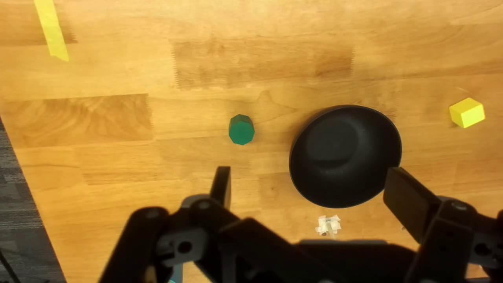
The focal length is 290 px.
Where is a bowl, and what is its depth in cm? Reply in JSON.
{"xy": [346, 161], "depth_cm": 50.2}
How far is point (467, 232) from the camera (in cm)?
9.2
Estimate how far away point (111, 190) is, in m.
0.506
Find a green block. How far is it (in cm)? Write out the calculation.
Location: (241, 131)
Edge pixels: (241, 114), (241, 144)
Apparent size = 144 − 114 = 30 px
True size ≈ 4.9 cm
Depth = focal length × true size / apparent size = 290 × 4.9 / 30 = 47.4 cm
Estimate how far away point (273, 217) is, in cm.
54.8
